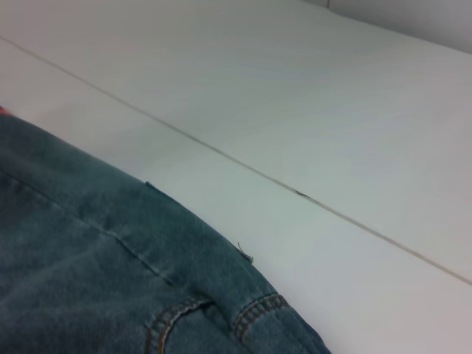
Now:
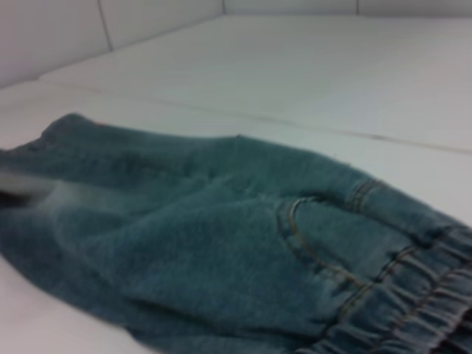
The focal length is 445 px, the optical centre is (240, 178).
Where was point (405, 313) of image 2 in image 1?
out of view
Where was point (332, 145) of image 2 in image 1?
[253, 196]
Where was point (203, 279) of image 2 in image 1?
out of view
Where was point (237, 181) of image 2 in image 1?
[132, 243]
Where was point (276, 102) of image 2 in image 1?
[211, 117]
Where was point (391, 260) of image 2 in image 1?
out of view
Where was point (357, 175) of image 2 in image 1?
[251, 288]
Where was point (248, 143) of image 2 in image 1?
[155, 197]
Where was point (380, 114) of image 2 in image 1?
[311, 162]
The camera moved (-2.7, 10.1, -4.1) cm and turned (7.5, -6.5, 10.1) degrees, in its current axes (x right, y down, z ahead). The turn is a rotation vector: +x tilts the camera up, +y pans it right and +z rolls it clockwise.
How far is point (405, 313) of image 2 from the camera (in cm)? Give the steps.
Same point in image 1: out of view, so can't triangulate
Depth ≈ 21.6 cm
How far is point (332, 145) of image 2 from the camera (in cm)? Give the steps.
Same point in image 1: (253, 196)
Lens distortion: small
With the camera's turn undone = (253, 196) rotated by (-7.5, 6.5, -10.1) degrees = (313, 248)
Shift in y = 248 - 145 = 103 px
Pixels from centre = 248 - 178 = 70 px
Depth = (focal length × move down - pixels from centre × move ahead) / shift = (445 × 10.1 - 70 × (-4.1)) / 103 = (4494.5 - (-287)) / 103 = 4781.5 / 103 = 46.4 cm
